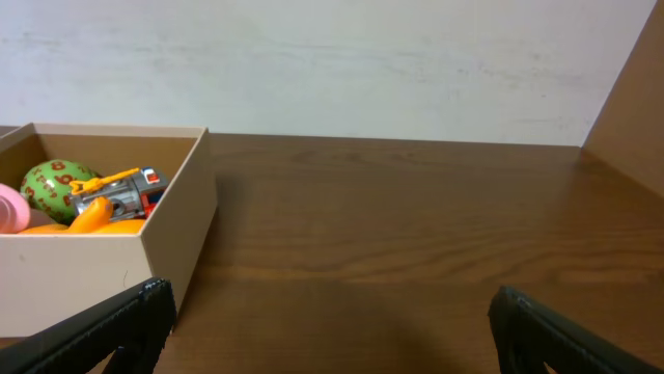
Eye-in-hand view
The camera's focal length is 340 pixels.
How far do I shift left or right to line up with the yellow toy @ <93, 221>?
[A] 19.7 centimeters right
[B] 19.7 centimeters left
[B] 19.7 centimeters left
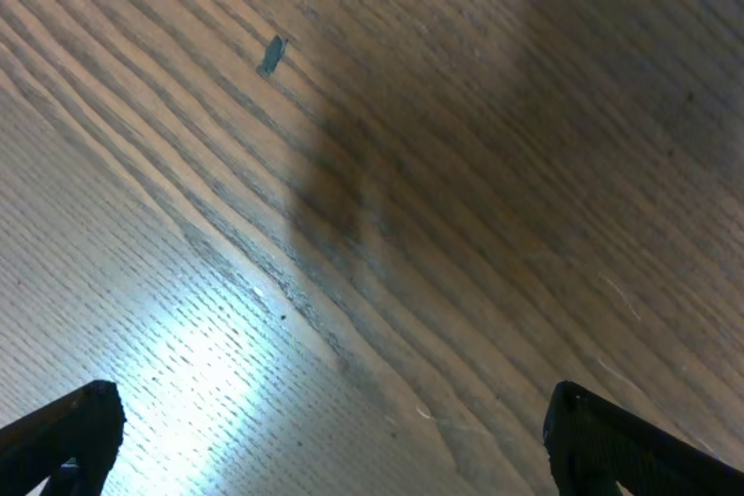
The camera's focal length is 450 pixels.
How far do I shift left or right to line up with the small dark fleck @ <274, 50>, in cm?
1.8 centimeters left
